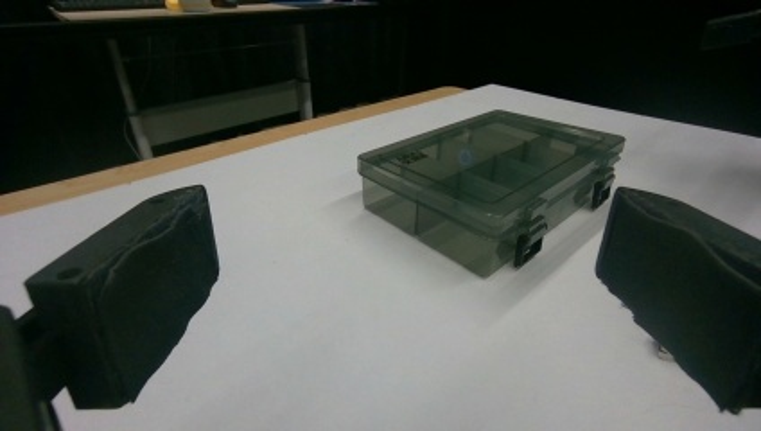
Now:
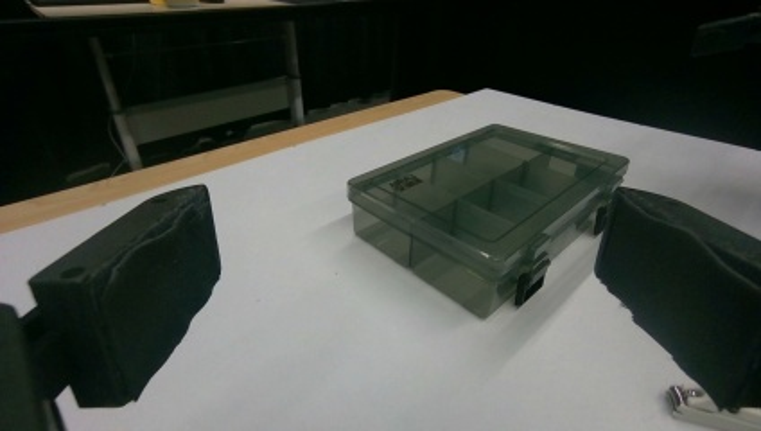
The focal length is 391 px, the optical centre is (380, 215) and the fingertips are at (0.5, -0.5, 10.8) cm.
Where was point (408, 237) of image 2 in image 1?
[414, 205]
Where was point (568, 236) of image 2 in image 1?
[565, 208]
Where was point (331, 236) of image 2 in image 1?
[341, 209]
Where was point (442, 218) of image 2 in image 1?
[447, 185]
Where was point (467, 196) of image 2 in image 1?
[471, 169]
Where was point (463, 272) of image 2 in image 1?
[468, 237]
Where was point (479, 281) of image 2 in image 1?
[482, 243]
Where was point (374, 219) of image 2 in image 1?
[384, 193]
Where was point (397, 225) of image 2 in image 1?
[405, 194]
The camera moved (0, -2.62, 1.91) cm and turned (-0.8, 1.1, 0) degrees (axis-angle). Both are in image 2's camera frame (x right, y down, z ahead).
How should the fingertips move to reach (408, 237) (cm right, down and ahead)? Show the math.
In image 1: (414, 205)
Lens distortion: small
Corrected for the turn = (414, 205) rotated by (0.8, -1.1, 0) degrees = (406, 200)
Disparity in y = 200 - 237 = -37 px
Pixels from centre = 200 - 215 = -15 px
Depth = (focal length × move down - pixels from centre × move ahead) / disparity = (391 × (-2.62) - (-15) × 1.91) / (-37) = (-1024.42 - (-28.65)) / (-37) = -995.77 / (-37) = 26.9 cm
Right of the camera = (x - centre x) × depth / focal length = (408 - 380) × 26.9 / 391 = 1.9 cm
Down from the camera = (y - centre y) × depth / focal length = (237 - 215) × 26.9 / 391 = 1.5 cm
From the fingertips = (right, down, depth) - fingertips = (1.9, 1.5, 26.9) - (0.5, -0.5, 10.8) = (1.4, 2.0, 16.1) cm
Would closing now pinch that exact spot? no
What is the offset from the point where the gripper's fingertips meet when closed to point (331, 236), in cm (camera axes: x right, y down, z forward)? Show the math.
In image 1: (341, 209)
Lens distortion: small
Corrected for the turn = (341, 209) rotated by (0.8, -1.1, 0) degrees = (333, 204)
Disparity in y = 204 - 236 = -32 px
Pixels from centre = 204 - 215 = -11 px
Depth = (focal length × move down - pixels from centre × move ahead) / disparity = (391 × (-2.62) - (-11) × 1.91) / (-32) = (-1024.42 - (-21.01)) / (-32) = -1003.41 / (-32) = 31.4 cm
Right of the camera = (x - centre x) × depth / focal length = (331 - 380) × 31.4 / 391 = -3.9 cm
Down from the camera = (y - centre y) × depth / focal length = (236 - 215) × 31.4 / 391 = 1.7 cm
From the fingertips = (right, down, depth) - fingertips = (-3.9, 1.7, 31.4) - (0.5, -0.5, 10.8) = (-4.4, 2.2, 20.6) cm
Would closing now pinch that exact spot? no
